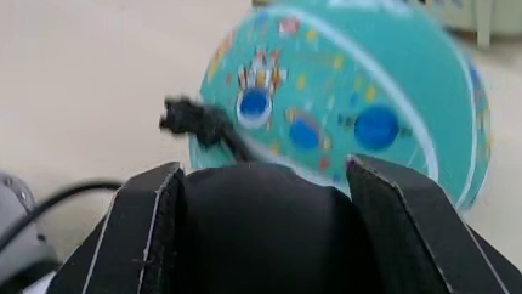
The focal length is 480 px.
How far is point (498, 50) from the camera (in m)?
0.493
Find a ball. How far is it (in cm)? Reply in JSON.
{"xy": [324, 78], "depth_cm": 22.8}
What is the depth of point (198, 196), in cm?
8.6
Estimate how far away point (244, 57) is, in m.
0.258
